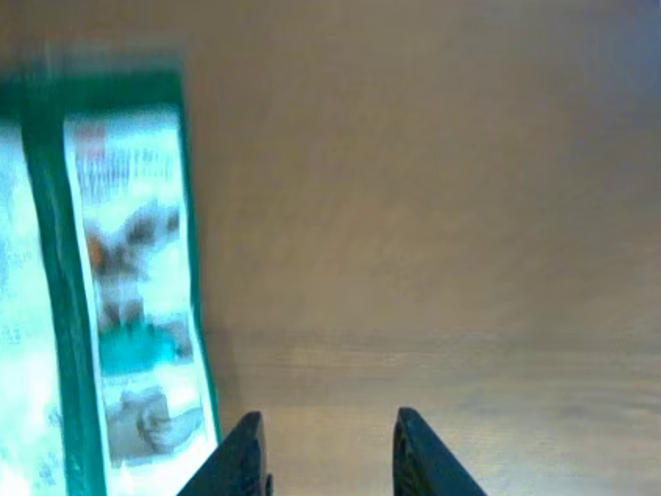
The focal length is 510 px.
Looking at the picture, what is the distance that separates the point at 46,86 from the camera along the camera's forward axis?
287mm

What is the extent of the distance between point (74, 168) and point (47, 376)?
112 mm

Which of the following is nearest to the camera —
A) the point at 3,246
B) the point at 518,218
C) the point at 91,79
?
the point at 3,246

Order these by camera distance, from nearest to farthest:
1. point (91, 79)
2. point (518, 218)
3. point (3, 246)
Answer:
1. point (3, 246)
2. point (91, 79)
3. point (518, 218)

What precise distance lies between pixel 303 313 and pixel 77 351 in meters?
0.12

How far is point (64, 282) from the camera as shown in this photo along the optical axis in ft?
0.88

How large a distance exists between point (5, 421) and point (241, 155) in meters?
0.19

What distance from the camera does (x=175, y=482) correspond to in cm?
26.2

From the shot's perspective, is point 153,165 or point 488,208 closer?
point 153,165

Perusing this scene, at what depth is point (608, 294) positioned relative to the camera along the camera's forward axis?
31.8cm

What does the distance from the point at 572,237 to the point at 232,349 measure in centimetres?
22.1

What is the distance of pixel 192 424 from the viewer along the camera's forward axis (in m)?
0.27

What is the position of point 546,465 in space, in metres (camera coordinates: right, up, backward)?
(0.132, -0.133, -0.305)

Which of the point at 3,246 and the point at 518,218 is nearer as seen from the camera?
the point at 3,246

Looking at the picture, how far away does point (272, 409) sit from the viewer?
0.29m

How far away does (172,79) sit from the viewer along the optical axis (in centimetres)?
29.7

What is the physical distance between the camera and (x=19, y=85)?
0.938 ft

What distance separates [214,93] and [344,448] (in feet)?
0.73

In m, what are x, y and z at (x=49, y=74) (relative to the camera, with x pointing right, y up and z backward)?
(-0.159, 0.098, -0.289)

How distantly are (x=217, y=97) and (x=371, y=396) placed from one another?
0.647 feet

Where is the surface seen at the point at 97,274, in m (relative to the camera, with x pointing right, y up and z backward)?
(-0.124, -0.014, -0.269)

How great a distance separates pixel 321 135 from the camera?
305 mm

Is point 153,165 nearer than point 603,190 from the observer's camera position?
Yes
